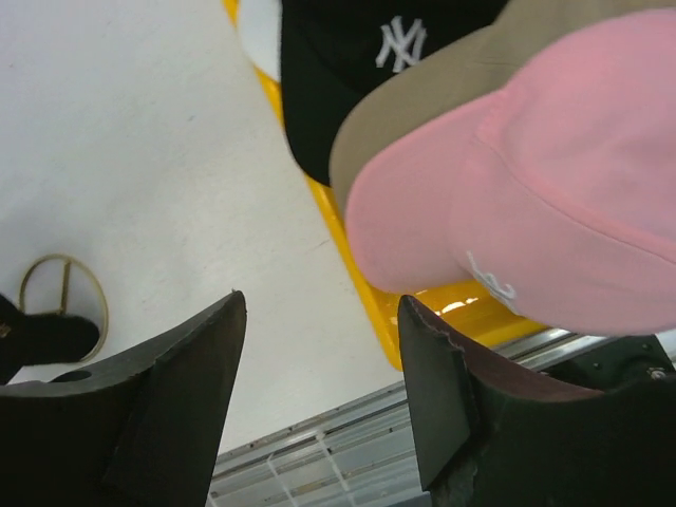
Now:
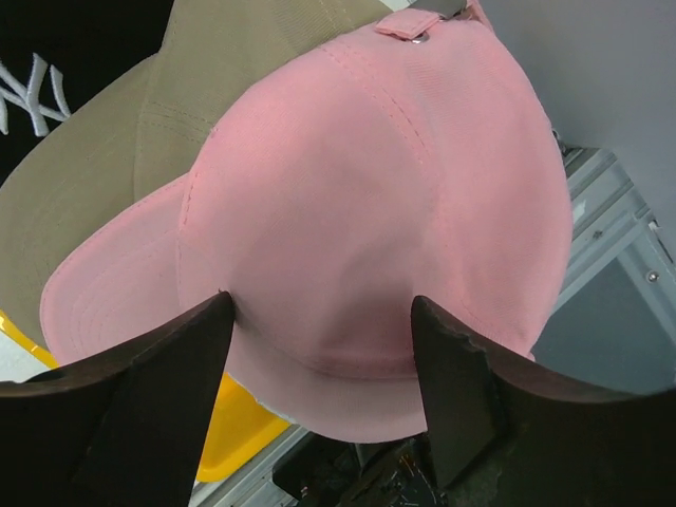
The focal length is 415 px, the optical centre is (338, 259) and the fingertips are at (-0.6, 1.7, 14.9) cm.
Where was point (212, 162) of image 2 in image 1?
[524, 82]
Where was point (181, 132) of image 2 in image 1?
[494, 73]
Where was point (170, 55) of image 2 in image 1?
[501, 26]
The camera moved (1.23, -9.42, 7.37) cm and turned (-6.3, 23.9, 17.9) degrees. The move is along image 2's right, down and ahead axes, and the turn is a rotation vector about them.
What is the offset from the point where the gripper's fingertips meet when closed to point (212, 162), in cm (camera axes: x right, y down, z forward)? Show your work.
Same point in image 1: (524, 82)
Lens distortion: small
With the camera's turn undone = (524, 82) rotated by (6.3, -23.9, -17.9) degrees = (279, 17)
Disparity in y = 17 - 162 = -145 px
Pixels from centre = 17 - 259 = -242 px
Depth = (focal length * move down - pixels from centre * move ahead) / disparity = (415 * (-9.42) - (-242) * 7.37) / (-145) = (-3909.3 - (-1783.54)) / (-145) = -2125.76 / (-145) = 14.7 cm
Right of the camera = (x - centre x) * depth / focal length = (212 - 338) * 14.7 / 415 = -4.5 cm
Down from the camera = (y - centre y) * depth / focal length = (162 - 259) * 14.7 / 415 = -3.4 cm
From the fingertips = (right, down, depth) - fingertips = (-4.5, -3.4, 14.7) - (-0.6, 1.7, 14.9) = (-3.9, -5.1, -0.2) cm
Between the fingers? no
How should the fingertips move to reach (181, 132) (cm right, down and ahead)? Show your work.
Same point in image 1: (494, 73)
Lens distortion: small
With the camera's turn undone = (494, 73) rotated by (6.3, -23.9, -17.9) degrees = (248, 10)
Disparity in y = 10 - 132 = -122 px
Pixels from centre = 10 - 259 = -249 px
Depth = (focal length * move down - pixels from centre * move ahead) / disparity = (415 * (-9.42) - (-249) * 7.37) / (-122) = (-3909.3 - (-1835.13)) / (-122) = -2074.17 / (-122) = 17.0 cm
Right of the camera = (x - centre x) * depth / focal length = (181 - 338) * 17.0 / 415 = -6.4 cm
Down from the camera = (y - centre y) * depth / focal length = (132 - 259) * 17.0 / 415 = -5.2 cm
From the fingertips = (right, down, depth) - fingertips = (-6.4, -5.2, 17.0) - (-0.6, 1.7, 14.9) = (-5.8, -6.9, 2.1) cm
Between the fingers? no
